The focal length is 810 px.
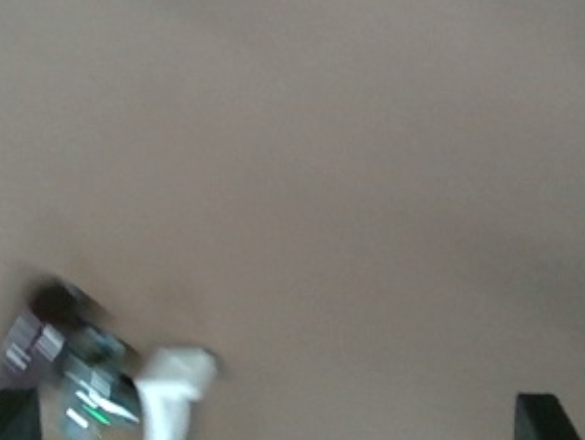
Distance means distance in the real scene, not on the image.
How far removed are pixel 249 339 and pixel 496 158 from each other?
144 millimetres

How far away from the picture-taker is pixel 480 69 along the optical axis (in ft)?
0.968

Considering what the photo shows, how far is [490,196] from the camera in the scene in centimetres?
31.9

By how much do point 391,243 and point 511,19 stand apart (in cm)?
10.6

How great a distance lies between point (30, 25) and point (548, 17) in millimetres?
204

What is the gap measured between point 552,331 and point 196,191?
163mm

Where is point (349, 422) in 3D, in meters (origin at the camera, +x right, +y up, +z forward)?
(0.027, -0.095, 0.391)

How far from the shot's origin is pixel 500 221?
32.4 cm

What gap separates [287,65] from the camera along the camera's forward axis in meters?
0.310

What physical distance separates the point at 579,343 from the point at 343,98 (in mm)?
147

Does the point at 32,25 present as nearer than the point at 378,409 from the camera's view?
Yes

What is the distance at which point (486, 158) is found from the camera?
0.312 meters

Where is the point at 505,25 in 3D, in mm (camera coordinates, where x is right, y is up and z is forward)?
(78, 71, 285)

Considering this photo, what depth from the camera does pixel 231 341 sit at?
0.382m

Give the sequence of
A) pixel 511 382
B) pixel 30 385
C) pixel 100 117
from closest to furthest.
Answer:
pixel 100 117 → pixel 511 382 → pixel 30 385

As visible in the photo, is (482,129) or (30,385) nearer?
(482,129)

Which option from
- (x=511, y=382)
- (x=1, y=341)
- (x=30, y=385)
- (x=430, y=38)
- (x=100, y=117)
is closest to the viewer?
(x=430, y=38)

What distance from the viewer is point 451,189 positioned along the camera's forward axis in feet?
1.055

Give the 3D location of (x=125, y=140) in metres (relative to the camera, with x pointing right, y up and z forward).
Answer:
(-0.070, 0.034, 0.342)

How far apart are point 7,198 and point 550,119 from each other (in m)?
0.239

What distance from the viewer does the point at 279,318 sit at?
0.370m

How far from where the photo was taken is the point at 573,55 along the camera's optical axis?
0.285 meters

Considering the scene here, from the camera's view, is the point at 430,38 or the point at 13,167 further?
the point at 13,167
